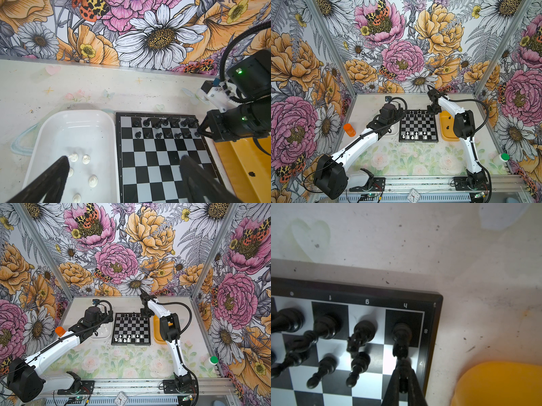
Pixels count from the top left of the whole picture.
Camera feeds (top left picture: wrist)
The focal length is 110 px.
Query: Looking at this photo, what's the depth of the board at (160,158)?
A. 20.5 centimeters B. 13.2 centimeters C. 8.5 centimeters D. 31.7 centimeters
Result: D. 31.7 centimeters
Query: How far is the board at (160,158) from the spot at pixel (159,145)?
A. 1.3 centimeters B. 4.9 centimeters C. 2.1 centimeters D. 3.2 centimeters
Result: D. 3.2 centimeters
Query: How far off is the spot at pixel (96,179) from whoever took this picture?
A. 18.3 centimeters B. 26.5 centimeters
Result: B. 26.5 centimeters
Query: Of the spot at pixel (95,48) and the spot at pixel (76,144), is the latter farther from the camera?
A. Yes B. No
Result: B. No
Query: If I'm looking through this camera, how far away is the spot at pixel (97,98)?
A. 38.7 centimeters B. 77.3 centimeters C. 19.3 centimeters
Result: A. 38.7 centimeters
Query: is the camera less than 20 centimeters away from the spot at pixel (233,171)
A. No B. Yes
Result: A. No
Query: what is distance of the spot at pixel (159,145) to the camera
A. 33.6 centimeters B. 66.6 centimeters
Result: A. 33.6 centimeters
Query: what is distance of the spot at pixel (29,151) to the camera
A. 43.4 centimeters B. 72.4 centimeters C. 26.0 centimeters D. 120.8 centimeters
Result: C. 26.0 centimeters
